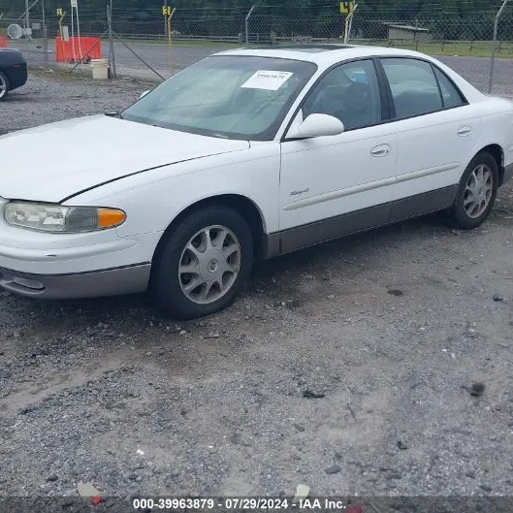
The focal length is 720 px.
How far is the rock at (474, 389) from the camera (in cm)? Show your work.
Opposite edges: (462, 387), (485, 387)
True size ≈ 11.7 cm
Apparent size = 485 - 462 = 23 px
Depth = focal length * true size / apparent size = 720 * 11.7 / 23 = 366.3 cm
